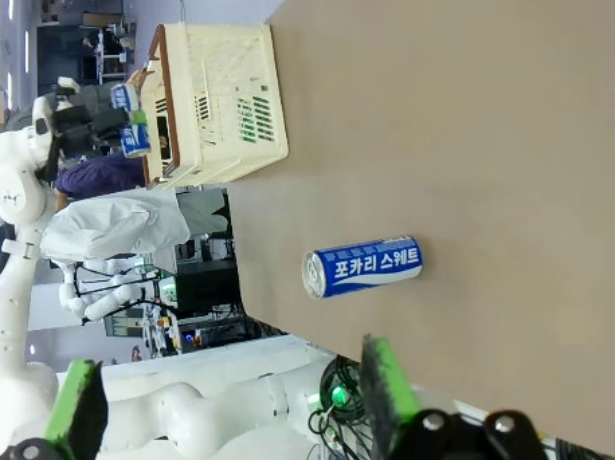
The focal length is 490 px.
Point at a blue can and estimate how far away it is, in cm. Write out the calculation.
Location: (337, 270)
Endpoints: (358, 245), (366, 287)
Size in pixels = sqrt((366 - 358)^2 + (287 - 245)^2) = 43 px
Actual size: about 4.6 cm
Depth = focal length * actual size / size in pixels = 490 * 4.6 / 43 = 52.4 cm
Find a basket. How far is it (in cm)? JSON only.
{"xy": [212, 107], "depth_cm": 79.0}
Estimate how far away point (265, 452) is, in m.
1.62
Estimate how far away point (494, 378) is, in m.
0.42
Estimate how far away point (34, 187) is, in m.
0.84
